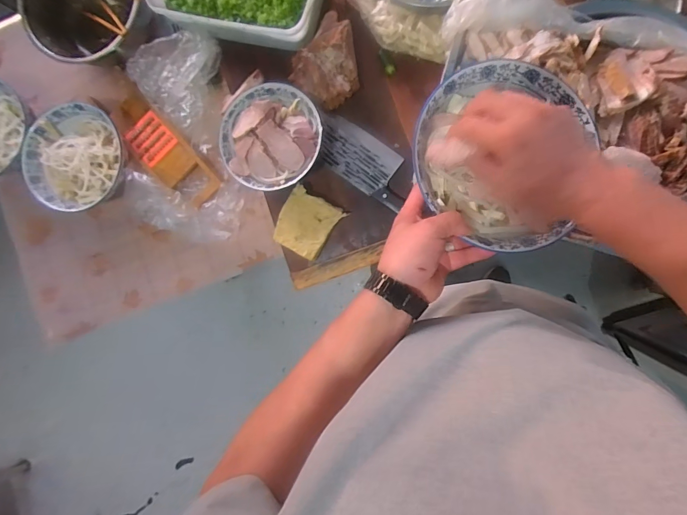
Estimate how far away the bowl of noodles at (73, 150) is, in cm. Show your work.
Opposite edges: (73, 102), (73, 212)
Physical size ≈ 22.7 cm
Size in the image = 212 − 102 = 110 px
Focal length ≈ 380 px
Depth = focal length × physical size ÷ size in the image = 380 × 22.7 ÷ 110 = 78.4 cm
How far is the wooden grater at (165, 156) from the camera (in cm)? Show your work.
Opposite edges: (120, 105), (208, 200)
Physical size ≈ 26.8 cm
Size in the image = √((208 − 120)² + (200 − 105)²) = 129 px
Depth = focal length × physical size ÷ size in the image = 380 × 26.8 ÷ 129 = 78.9 cm
